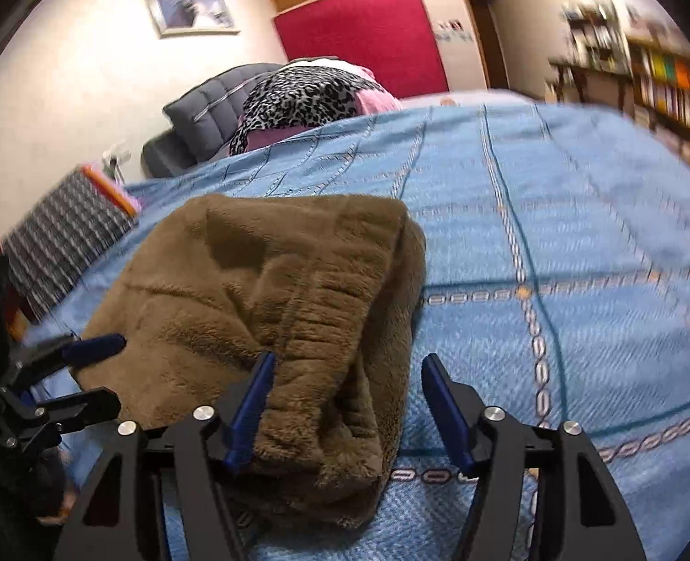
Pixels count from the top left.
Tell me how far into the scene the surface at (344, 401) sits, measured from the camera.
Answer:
About 10.4 centimeters from the camera.
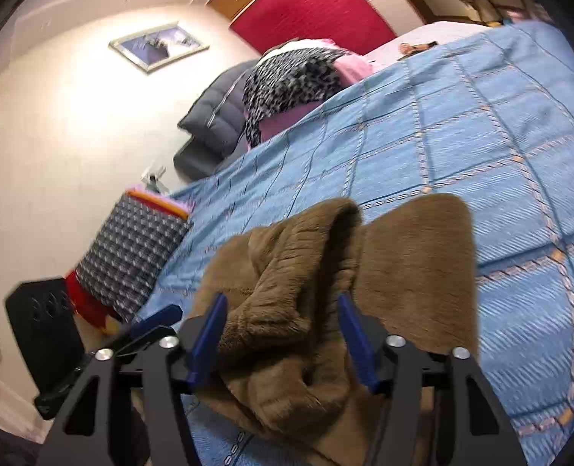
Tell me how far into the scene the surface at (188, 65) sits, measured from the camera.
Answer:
About 168.8 centimeters from the camera.
